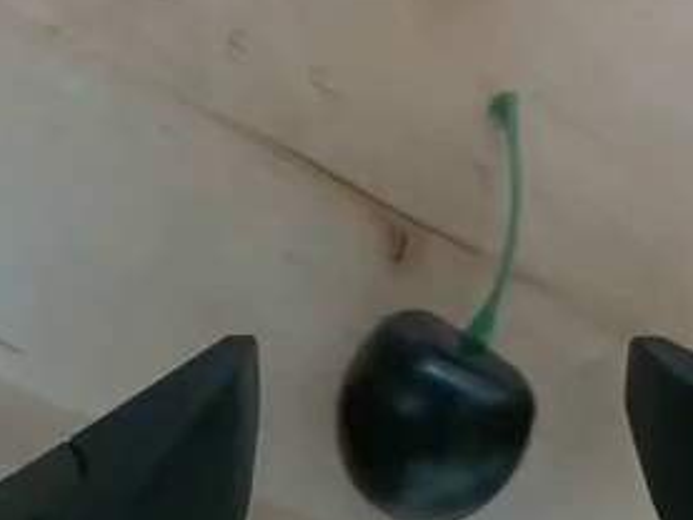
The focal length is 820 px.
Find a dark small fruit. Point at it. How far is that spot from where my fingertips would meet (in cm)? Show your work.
Where the fingertips would meet: pixel (466, 369), depth ~ 10.9 cm
Dark small fruit: pixel (434, 411), depth ~ 9.6 cm
Forward = object depth - fingertip depth = 9.6 - 10.9 = -1.3 cm
Right of the fingertips ~ -0.5 cm
Down from the fingertips ~ 0.3 cm
Total distance = sqrt(forward**2 + right**2 + down**2) = sqrt((-1.3)**2 + (-0.5)**2 + 0.3**2) = 1.4 cm
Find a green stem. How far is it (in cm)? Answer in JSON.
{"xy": [506, 101], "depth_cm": 11.0}
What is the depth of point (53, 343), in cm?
11.1
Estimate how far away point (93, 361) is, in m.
0.112
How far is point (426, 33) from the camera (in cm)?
10.9
